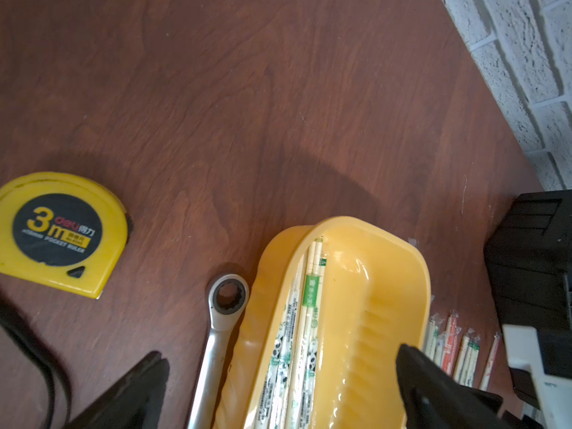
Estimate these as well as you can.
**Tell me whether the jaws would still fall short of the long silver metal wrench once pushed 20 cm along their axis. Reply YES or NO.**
NO

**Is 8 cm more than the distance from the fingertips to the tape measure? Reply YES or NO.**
NO

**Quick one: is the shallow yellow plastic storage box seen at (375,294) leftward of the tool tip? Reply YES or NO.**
NO

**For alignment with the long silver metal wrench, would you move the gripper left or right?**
left

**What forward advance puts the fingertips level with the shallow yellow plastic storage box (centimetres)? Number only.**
13.5

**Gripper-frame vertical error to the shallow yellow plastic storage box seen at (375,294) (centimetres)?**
10.1 down

